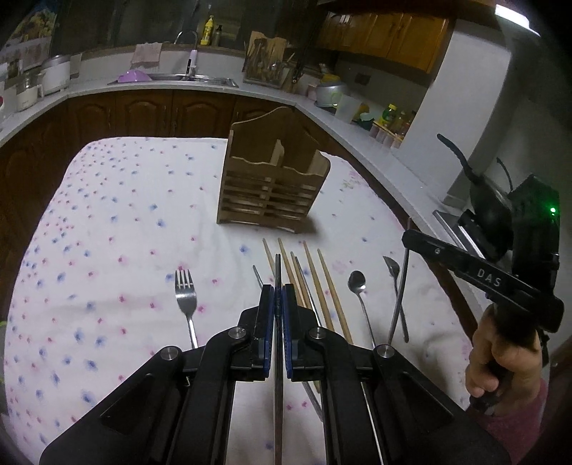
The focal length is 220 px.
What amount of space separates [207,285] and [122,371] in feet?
0.494

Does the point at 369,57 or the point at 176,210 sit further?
the point at 369,57

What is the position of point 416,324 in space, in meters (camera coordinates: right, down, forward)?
(0.245, 0.156, 0.303)

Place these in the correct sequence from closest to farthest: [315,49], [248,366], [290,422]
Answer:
[248,366] → [290,422] → [315,49]

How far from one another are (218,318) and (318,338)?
188mm

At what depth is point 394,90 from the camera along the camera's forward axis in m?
1.051

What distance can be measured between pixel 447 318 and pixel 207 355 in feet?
1.572

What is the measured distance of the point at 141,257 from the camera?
0.252 meters

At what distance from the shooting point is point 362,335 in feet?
0.880

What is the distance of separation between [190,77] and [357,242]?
4.970 ft

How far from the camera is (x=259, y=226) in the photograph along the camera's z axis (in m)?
0.361

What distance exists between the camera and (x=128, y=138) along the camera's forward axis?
44.0 cm

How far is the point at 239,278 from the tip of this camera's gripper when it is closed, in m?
0.159

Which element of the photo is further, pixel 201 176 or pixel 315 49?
pixel 315 49

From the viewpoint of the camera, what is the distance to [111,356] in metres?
0.156

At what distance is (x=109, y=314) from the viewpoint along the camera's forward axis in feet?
0.608

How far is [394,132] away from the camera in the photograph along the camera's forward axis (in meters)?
1.040

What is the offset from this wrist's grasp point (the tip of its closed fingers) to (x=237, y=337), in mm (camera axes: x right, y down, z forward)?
(-14, 3, -56)

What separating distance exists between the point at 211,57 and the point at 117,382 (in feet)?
5.926

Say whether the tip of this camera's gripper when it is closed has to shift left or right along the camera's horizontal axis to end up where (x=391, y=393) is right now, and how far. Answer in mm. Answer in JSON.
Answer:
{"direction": "right", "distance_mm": 34}

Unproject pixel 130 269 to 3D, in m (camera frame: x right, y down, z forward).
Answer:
(-0.183, 0.044, 0.234)

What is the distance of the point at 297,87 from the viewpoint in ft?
4.904

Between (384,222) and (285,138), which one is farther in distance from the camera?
(384,222)

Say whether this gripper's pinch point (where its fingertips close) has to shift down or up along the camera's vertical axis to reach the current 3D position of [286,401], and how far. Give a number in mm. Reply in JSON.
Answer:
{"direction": "down", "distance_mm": 141}

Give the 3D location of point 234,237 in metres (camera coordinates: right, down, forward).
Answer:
(-0.062, 0.004, 0.328)

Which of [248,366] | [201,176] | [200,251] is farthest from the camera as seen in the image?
[201,176]

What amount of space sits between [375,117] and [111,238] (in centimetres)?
156.8
